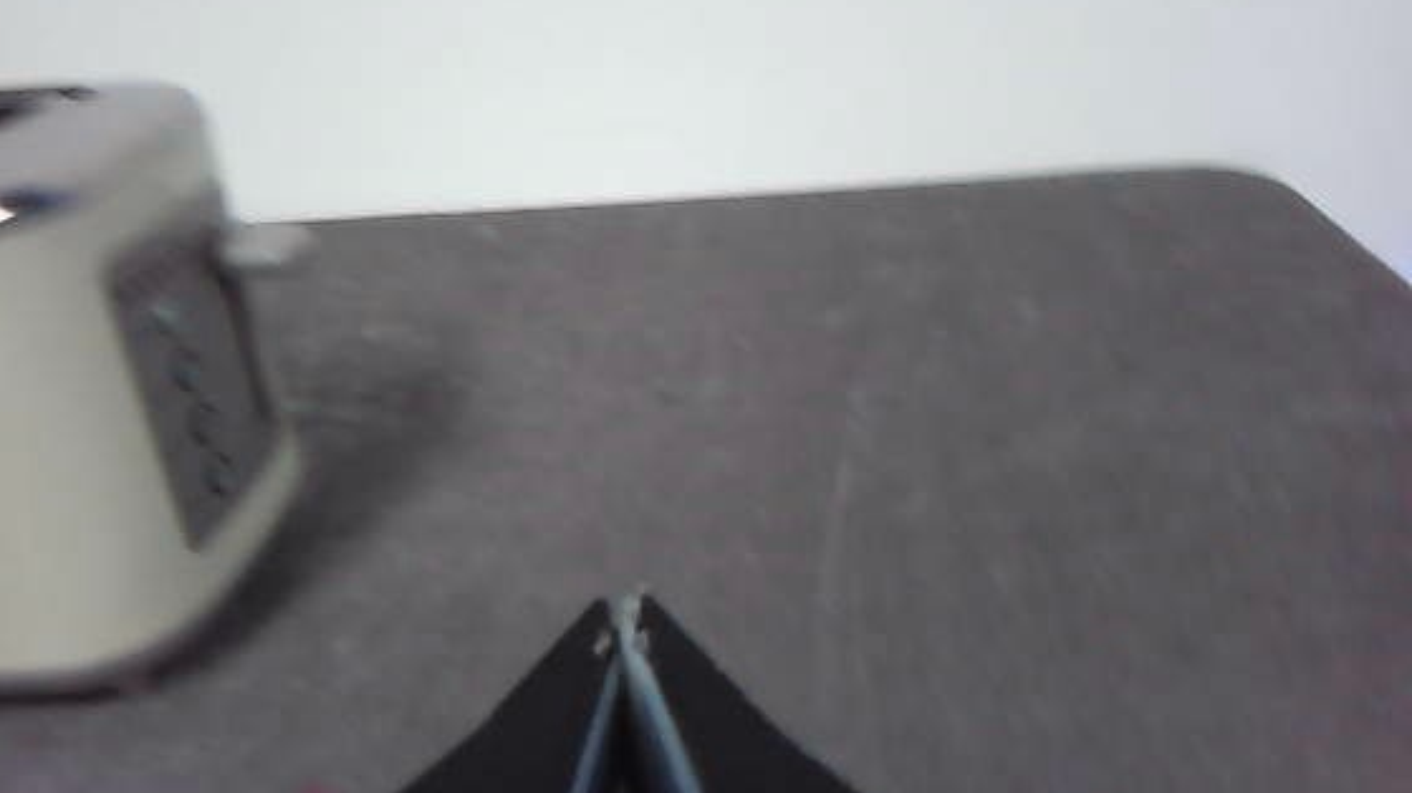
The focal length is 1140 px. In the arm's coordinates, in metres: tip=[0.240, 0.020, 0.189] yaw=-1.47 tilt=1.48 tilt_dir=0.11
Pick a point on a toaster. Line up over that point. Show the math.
Toaster: pixel (51, 463)
Spot straight below the gripper: below the picture
Error right in the picture ≈ -0.179 m
Error up in the picture ≈ 0.206 m
Picture right, in the arm's axes = (cos(yaw), sin(yaw)) = (cos(-1.47), sin(-1.47)) = (0.101, -0.995)
Picture up, in the arm's axes = (-sin(yaw), cos(yaw)) = (0.995, 0.101)
Move = error right · picture right + error up · picture up = -0.179 · (0.101, -0.995) + 0.206 · (0.995, 0.101) = (0.187, 0.199) m
New position = tip + move = (0.240, 0.020) + (0.187, 0.199) = (0.427, 0.219) m
Distance to move = √(0.187² + 0.199²) = 0.273 m
Lined up already (within 0.02 m)? 0.273 ≥ 0.02, so no
